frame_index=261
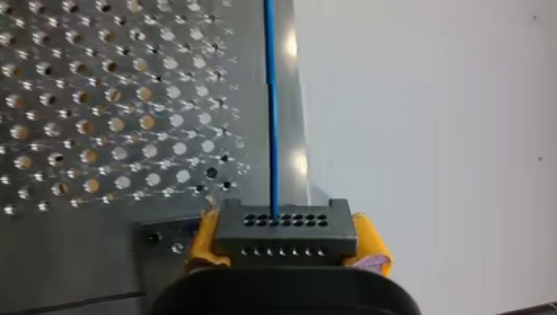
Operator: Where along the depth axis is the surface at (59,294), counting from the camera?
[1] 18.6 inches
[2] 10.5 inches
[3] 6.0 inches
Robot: 2
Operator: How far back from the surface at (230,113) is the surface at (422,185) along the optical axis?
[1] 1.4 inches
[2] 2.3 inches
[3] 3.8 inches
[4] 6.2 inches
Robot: 2
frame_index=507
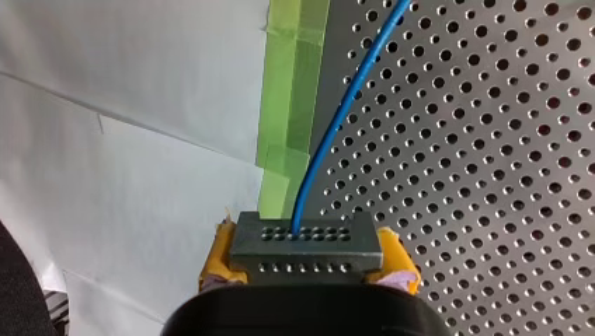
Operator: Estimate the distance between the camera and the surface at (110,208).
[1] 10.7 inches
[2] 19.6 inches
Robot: 2
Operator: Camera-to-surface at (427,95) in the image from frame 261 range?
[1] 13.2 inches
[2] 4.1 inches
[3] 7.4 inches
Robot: 1
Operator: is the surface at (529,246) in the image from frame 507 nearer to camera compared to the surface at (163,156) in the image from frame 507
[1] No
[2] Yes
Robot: 2
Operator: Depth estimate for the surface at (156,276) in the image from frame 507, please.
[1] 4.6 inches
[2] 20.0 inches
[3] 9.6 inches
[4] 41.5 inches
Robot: 2
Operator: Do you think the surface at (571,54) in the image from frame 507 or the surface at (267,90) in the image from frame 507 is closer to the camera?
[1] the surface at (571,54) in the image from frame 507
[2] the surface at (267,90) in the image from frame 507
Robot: 1
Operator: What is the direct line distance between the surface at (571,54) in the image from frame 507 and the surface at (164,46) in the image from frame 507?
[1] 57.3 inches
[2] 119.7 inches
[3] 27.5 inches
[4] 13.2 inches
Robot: 4
